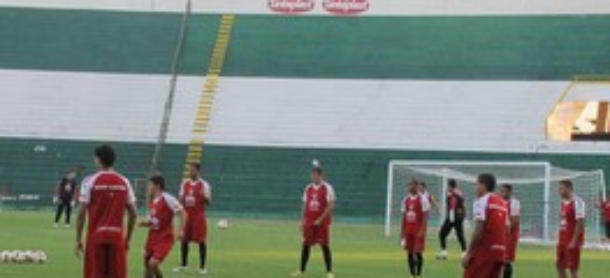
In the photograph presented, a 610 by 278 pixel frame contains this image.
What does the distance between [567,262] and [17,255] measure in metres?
10.2

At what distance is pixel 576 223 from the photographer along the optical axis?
81.6ft

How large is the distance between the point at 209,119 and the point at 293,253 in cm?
3492

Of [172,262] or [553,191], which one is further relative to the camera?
[553,191]

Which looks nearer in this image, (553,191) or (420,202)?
(420,202)

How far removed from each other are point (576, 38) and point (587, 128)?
7790mm

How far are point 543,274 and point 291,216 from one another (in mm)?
33438

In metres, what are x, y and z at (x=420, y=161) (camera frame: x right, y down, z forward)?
(4.83, 0.92, 66.67)

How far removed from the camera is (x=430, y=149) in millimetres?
67393

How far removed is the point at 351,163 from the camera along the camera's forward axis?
221ft

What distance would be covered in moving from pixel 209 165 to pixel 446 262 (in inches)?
1322

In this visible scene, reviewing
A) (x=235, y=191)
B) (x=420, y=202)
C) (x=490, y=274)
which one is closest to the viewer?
(x=490, y=274)

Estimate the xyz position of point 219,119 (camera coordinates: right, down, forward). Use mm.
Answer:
(-3862, -887, 70873)

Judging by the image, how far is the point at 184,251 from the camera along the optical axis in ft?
90.7

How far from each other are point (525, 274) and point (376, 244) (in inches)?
497

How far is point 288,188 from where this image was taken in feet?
218

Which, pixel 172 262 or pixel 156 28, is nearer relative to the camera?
pixel 172 262

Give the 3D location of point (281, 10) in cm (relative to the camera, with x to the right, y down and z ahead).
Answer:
(-118, -653, 7994)

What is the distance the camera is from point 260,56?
7563 cm

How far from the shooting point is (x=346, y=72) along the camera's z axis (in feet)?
242

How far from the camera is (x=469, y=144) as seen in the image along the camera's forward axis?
67414mm

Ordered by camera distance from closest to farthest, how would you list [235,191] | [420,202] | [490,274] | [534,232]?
[490,274] < [420,202] < [534,232] < [235,191]

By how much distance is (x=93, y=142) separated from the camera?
228 feet
